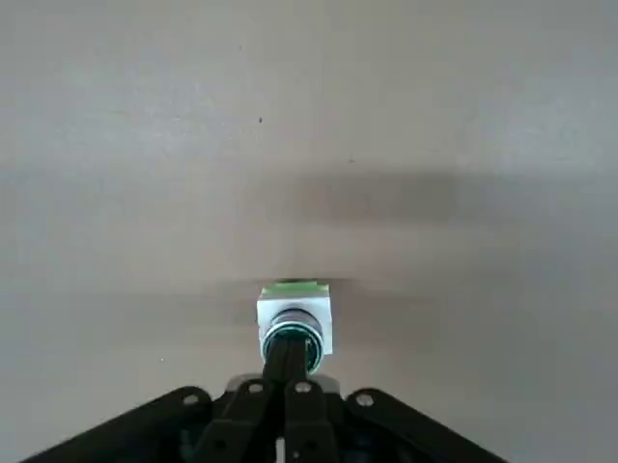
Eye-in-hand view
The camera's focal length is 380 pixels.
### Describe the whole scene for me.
A black gripper reaches in from the bottom of the view over a plain, pale surface. At its tip is a small white block-like object with a green edge and a shiny round part facing the gripper. Soft shadows fall across the surface, which is otherwise nearly empty.

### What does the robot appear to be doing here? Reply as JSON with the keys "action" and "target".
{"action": "grasping or positioned at an object", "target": "small white block-like object with a green edge"}

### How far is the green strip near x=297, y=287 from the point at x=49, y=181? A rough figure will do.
Roughly 158 mm in a straight line.

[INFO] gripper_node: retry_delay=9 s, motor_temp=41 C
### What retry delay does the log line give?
9 s

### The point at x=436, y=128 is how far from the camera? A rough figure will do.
Its depth is about 213 mm.

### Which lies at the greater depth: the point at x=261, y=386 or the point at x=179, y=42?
The point at x=179, y=42 sits farther back.

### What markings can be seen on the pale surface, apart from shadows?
A few tiny dark specks

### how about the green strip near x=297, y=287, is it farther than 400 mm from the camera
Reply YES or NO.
NO

